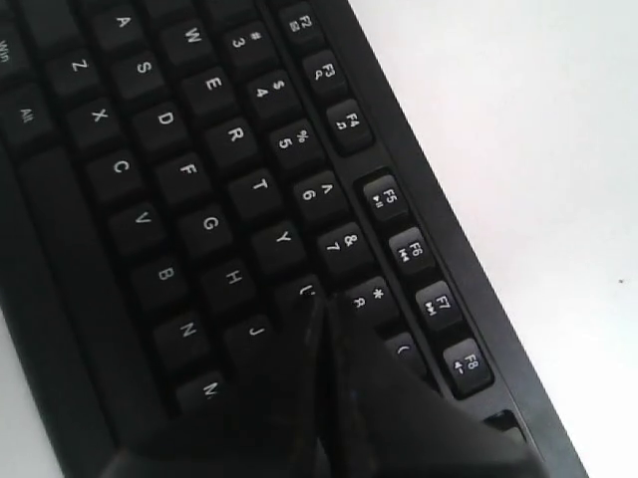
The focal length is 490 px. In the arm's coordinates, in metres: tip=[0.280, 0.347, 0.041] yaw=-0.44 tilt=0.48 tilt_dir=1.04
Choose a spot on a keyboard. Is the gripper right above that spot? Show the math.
Keyboard: at (213, 163)
Going straight down, the gripper lands at: (314, 339)
Gap right in the image ≈ -0.034 m
Gap up in the image ≈ 0.057 m
Image right, in the arm's axes = (cos(yaw), sin(yaw)) = (cos(-0.44), sin(-0.44)) = (0.905, -0.426)
Image up, in the arm's axes = (-sin(yaw), cos(yaw)) = (0.426, 0.905)
Move = gap right * image right + gap up * image up = -0.034 * (0.905, -0.426) + 0.057 * (0.426, 0.905) = (-0.006, 0.066) m
New position = tip + move = (0.280, 0.347) + (-0.006, 0.066) = (0.274, 0.413) m
Length of the move = sqrt((-0.006)^2 + 0.066^2) = 0.066 m
Lined up (within 0.02 m)? 0.066 >= 0.02, so no
